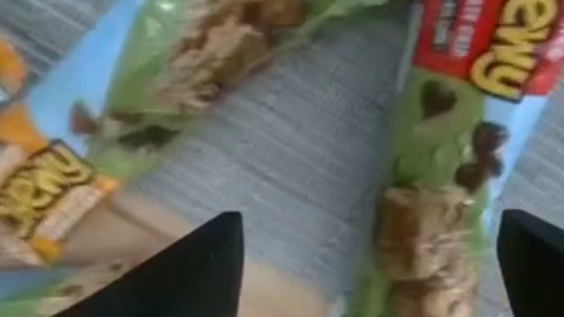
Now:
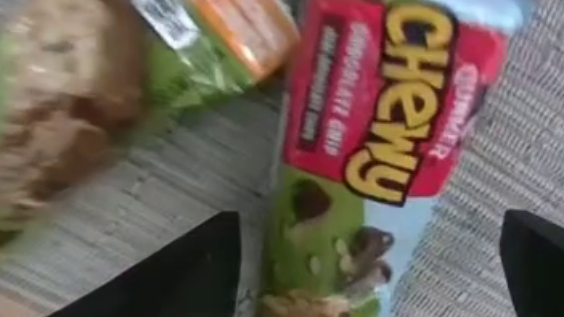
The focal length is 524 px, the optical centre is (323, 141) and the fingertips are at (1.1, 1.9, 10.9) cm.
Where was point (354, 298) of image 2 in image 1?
[471, 187]
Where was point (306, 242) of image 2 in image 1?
[431, 137]
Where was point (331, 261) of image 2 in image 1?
[454, 153]
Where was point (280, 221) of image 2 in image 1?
[408, 119]
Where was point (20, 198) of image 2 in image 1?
[188, 98]
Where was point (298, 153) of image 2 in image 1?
[429, 56]
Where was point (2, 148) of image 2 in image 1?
[182, 51]
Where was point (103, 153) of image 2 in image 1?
[261, 57]
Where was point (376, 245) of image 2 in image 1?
[493, 140]
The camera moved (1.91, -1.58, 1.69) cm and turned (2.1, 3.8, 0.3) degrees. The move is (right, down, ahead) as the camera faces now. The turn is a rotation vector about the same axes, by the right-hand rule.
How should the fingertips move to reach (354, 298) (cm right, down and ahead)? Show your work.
Same point in image 1: (471, 187)
Lens distortion: small
Without the rotation = (471, 187) rotated by (-2.1, -3.8, -0.3) degrees = (435, 205)
Parallax in y = 205 - 298 = -93 px
Pixels from centre = 205 - 141 = 64 px
Depth = (focal length × move down - pixels from centre × move ahead) / parallax = (524 × (-1.58) - 64 × 1.69) / (-93) = (-827.92 - 108.16) / (-93) = -936.08 / (-93) = 10.1 cm
Right of the camera = (x - centre x) × depth / focal length = (354 - 323) × 10.1 / 524 = 0.6 cm
Down from the camera = (y - centre y) × depth / focal length = (298 - 141) × 10.1 / 524 = 3.0 cm
Offset = (right, down, depth) - fingertips = (0.6, 3.0, 10.1) - (1.1, 1.9, 10.9) = (-0.5, 1.1, -0.8) cm
Between the fingers? yes
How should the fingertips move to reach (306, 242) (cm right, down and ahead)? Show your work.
Same point in image 1: (431, 137)
Lens distortion: small
Without the rotation = (431, 137) rotated by (-2.1, -3.8, -0.3) degrees = (395, 156)
Parallax in x = 395 - 306 = 89 px
Pixels from centre = 395 - 323 = 72 px
Depth = (focal length × move right - pixels from centre × move ahead) / parallax = (524 × 1.91 - 72 × 1.69) / 89 = (1000.84 - 121.68) / 89 = 879.16 / 89 = 9.9 cm
Right of the camera = (x - centre x) × depth / focal length = (306 - 323) × 9.9 / 524 = -0.3 cm
Down from the camera = (y - centre y) × depth / focal length = (242 - 141) × 9.9 / 524 = 1.9 cm
Offset = (right, down, depth) - fingertips = (-0.3, 1.9, 9.9) - (1.1, 1.9, 10.9) = (-1.4, 0.0, -1.0) cm
Between the fingers? yes
